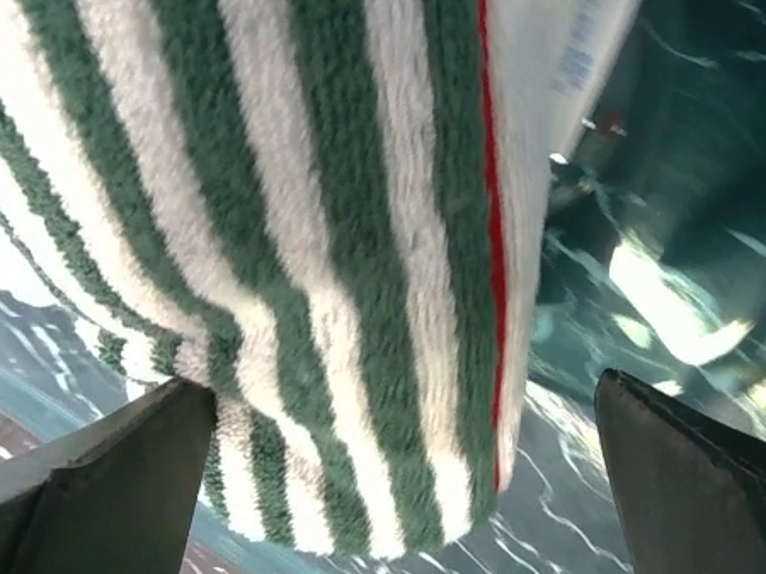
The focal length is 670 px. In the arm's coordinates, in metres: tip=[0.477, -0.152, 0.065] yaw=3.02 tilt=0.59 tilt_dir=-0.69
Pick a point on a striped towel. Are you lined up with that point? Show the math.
Striped towel: at (244, 109)
Where the gripper would land: (404, 387)
Offset right in the picture ≈ -0.008 m
Offset up in the picture ≈ 0.067 m
Picture right, in the arm's axes = (cos(yaw), sin(yaw)) = (cos(3.02), sin(3.02)) = (-0.993, 0.121)
Picture up, in the arm's axes = (-sin(yaw), cos(yaw)) = (-0.121, -0.993)
Move = offset right * picture right + offset up * picture up = -0.008 * (-0.993, 0.121) + 0.067 * (-0.121, -0.993) = (0.000, -0.067) m
Goal = tip + move = (0.477, -0.152) + (0.000, -0.067) = (0.477, -0.219) m
Length of the move = sqrt(0.000^2 + (-0.067)^2) = 0.067 m
Lined up (within 0.02 m)? 0.067 >= 0.02, so no
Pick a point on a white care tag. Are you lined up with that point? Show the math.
White care tag: at (606, 2)
Where the gripper would land: (404, 387)
Offset right in the picture ≈ 0.024 m
Offset up in the picture ≈ 0.075 m
Picture right, in the arm's axes = (cos(yaw), sin(yaw)) = (cos(3.02), sin(3.02)) = (-0.993, 0.121)
Picture up, in the arm's axes = (-sin(yaw), cos(yaw)) = (-0.121, -0.993)
Move = offset right * picture right + offset up * picture up = 0.024 * (-0.993, 0.121) + 0.075 * (-0.121, -0.993) = (-0.033, -0.072) m
Goal = tip + move = (0.477, -0.152) + (-0.033, -0.072) = (0.444, -0.224) m
Length of the move = sqrt((-0.033)^2 + (-0.072)^2) = 0.079 m
Lined up (within 0.02 m)? 0.079 >= 0.02, so no
